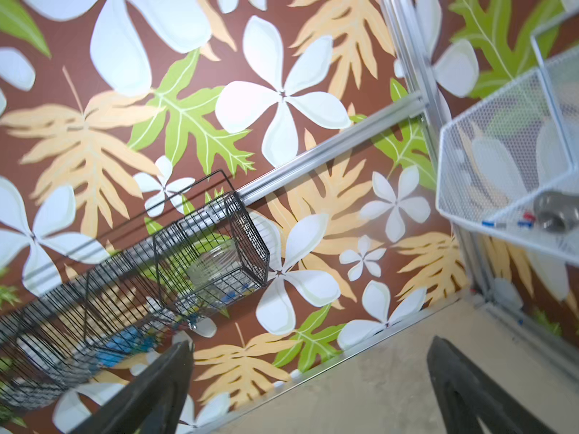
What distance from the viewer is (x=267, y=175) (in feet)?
1.416

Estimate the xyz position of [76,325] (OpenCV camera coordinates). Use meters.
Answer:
(-0.416, 0.200, 0.514)

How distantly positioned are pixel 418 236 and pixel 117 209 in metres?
0.590

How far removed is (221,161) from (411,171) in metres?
0.364

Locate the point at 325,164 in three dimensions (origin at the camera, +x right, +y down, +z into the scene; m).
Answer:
(0.070, -0.092, 0.455)

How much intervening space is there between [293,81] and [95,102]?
12.91 inches

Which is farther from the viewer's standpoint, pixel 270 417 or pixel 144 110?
pixel 270 417

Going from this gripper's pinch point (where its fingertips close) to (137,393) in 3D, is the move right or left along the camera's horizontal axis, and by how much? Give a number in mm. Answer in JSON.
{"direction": "left", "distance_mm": 50}

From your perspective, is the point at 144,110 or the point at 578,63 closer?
the point at 578,63

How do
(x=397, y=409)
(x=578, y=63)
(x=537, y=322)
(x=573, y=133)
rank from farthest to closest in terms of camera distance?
(x=537, y=322), (x=397, y=409), (x=573, y=133), (x=578, y=63)

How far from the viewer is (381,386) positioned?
42.6 cm

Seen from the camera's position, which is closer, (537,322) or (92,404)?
(537,322)

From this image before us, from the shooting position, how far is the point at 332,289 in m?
0.522

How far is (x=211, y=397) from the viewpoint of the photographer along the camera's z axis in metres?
0.576

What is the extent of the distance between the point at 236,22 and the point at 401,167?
1.221 feet

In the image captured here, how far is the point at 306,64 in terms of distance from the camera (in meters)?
0.416

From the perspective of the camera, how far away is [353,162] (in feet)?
1.498

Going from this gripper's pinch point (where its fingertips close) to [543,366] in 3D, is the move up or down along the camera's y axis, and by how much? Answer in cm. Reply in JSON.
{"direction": "down", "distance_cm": 15.2}

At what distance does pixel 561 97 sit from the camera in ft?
0.720

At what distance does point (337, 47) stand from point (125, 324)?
63.7 centimetres

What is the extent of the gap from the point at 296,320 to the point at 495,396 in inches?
19.92

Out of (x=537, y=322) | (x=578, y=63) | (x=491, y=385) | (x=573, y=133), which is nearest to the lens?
(x=491, y=385)

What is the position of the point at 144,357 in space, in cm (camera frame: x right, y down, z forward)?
(-30.8, 28.0, 54.9)

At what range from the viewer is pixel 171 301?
502mm

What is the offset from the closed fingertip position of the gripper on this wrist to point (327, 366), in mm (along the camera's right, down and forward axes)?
(77, 253, 433)

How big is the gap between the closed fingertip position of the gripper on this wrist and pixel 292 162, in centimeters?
36.0

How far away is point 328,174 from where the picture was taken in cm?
46.1
